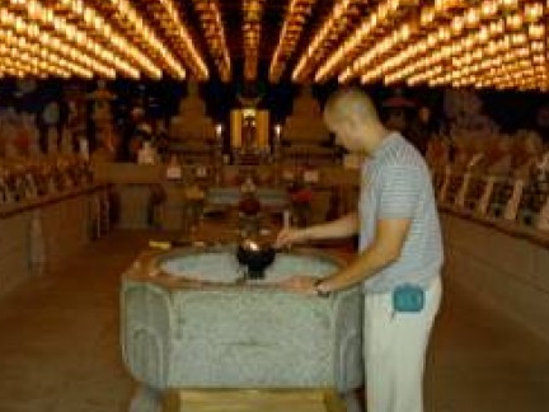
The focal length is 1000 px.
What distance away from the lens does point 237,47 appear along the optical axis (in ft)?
93.9

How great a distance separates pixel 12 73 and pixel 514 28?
1414 centimetres

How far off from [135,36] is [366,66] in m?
8.23

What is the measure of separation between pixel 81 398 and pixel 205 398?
6.98 feet

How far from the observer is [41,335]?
6.66 m

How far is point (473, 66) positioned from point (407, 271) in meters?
20.9

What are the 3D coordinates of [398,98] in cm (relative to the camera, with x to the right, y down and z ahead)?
(333, -289, 2693)

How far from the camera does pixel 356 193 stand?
14728 mm

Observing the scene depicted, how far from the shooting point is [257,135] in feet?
100

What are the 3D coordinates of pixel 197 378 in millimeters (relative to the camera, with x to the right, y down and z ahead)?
(-256, 574, 3320)

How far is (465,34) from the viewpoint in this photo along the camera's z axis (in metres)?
16.7

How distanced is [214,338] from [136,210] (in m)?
12.2

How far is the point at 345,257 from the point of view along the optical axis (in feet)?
13.5

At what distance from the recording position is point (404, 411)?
3.24 metres

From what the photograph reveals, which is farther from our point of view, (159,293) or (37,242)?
(37,242)

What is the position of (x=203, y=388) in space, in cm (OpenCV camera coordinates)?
(-23, 60, 327)

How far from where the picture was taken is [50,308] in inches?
304

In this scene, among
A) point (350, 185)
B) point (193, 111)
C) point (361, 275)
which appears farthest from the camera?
point (193, 111)

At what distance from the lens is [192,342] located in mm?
3318

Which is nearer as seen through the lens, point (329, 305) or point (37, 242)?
point (329, 305)

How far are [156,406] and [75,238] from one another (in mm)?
8521

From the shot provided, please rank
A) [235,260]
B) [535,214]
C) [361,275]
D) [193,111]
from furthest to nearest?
[193,111]
[535,214]
[235,260]
[361,275]

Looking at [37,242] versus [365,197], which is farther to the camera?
[37,242]
